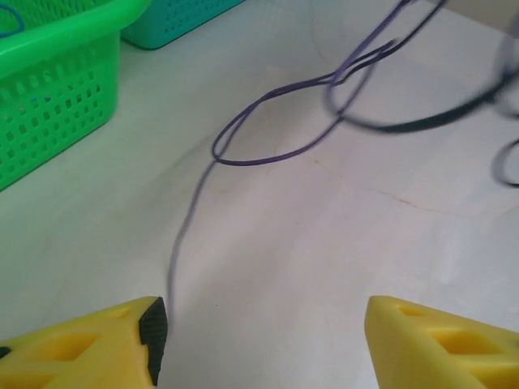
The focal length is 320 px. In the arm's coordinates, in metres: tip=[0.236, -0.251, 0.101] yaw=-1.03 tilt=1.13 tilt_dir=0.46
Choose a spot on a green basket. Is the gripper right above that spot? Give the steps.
Green basket: pixel (58, 65)
Spot straight below the gripper: (237, 369)
Error right in the image ~ -0.105 m
Error up in the image ~ 0.121 m
Image right, in the arm's axes = (cos(yaw), sin(yaw)) = (cos(-1.03), sin(-1.03)) = (0.515, -0.857)
Image up, in the arm's axes = (-sin(yaw), cos(yaw)) = (0.857, 0.515)
Move = error right * image right + error up * image up = -0.105 * (0.515, -0.857) + 0.121 * (0.857, 0.515) = (0.050, 0.152) m
Target = tip + move = (0.236, -0.251) + (0.050, 0.152) = (0.286, -0.099) m
Distance to move = sqrt(0.050**2 + 0.152**2) = 0.160 m
Lined up (within 0.02 m)? 0.160 >= 0.02, so no
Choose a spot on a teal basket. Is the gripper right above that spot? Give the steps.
Teal basket: pixel (168, 19)
Spot straight below the gripper: (237, 369)
Error right in the image ~ -0.079 m
Error up in the image ~ 0.274 m
Image right, in the arm's axes = (cos(yaw), sin(yaw)) = (cos(-1.03), sin(-1.03)) = (0.515, -0.857)
Image up, in the arm's axes = (-sin(yaw), cos(yaw)) = (0.857, 0.515)
Move = error right * image right + error up * image up = -0.079 * (0.515, -0.857) + 0.274 * (0.857, 0.515) = (0.194, 0.209) m
Target = tip + move = (0.236, -0.251) + (0.194, 0.209) = (0.430, -0.042) m
Distance to move = sqrt(0.194**2 + 0.209**2) = 0.285 m
Lined up (within 0.02 m)? 0.285 >= 0.02, so no
